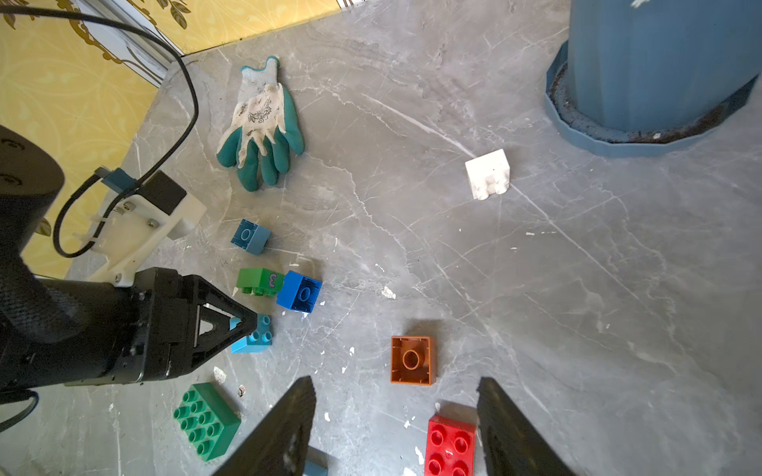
<question>Estimate the sideways and vertical offset of the small green brick at (207, 420) from the gripper's line of sight. Round it.</question>
<answer>0.17 metres left / 0.17 metres down.</answer>
